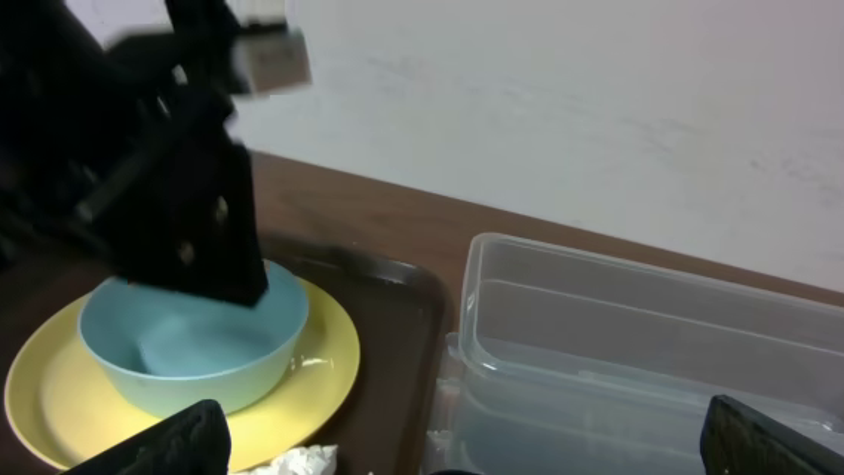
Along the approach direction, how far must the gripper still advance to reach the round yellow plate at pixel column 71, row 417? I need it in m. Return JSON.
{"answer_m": 0.122}
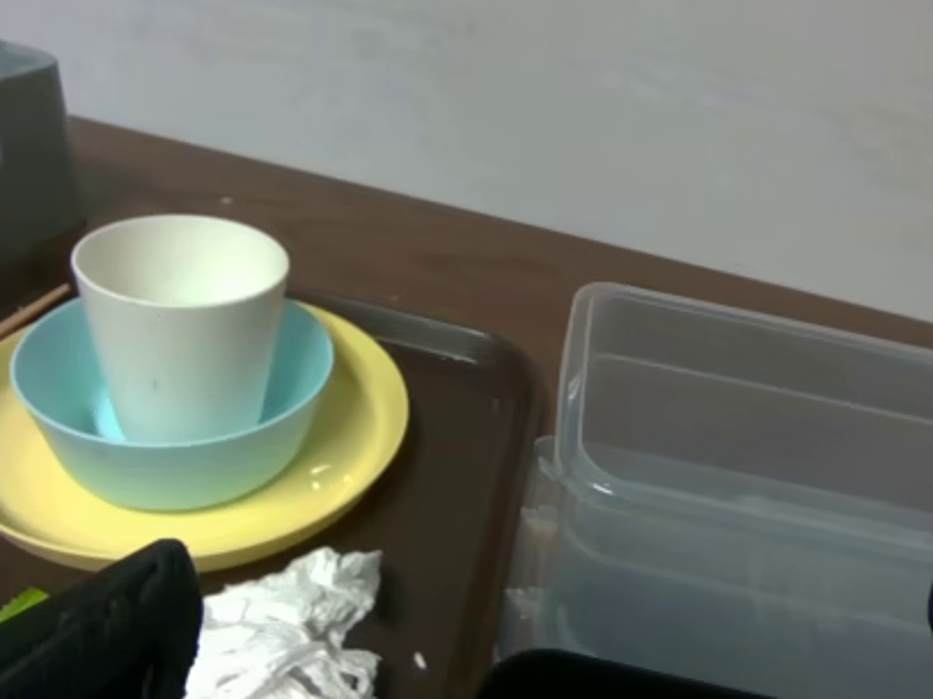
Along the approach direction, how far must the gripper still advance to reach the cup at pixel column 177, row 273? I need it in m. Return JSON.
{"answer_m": 0.211}
